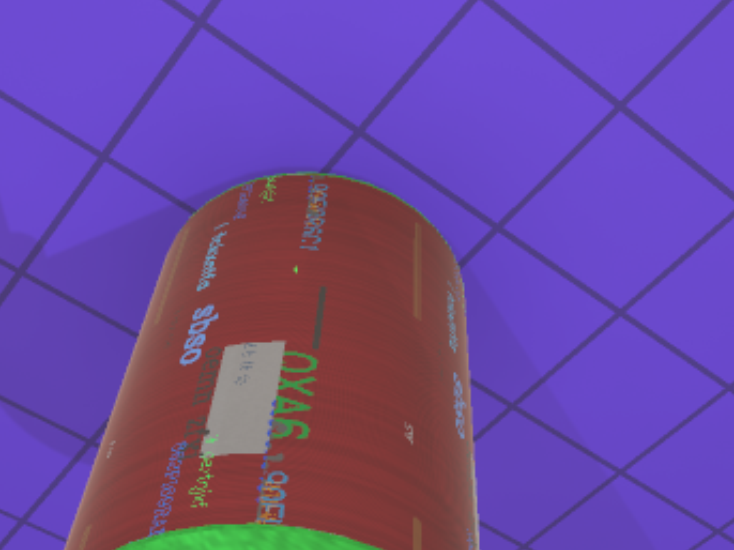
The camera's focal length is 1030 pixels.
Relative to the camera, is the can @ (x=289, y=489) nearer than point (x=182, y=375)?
yes
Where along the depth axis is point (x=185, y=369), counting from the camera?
18.7 cm
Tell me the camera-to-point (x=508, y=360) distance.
27.1 cm
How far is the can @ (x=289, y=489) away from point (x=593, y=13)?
11.9 cm
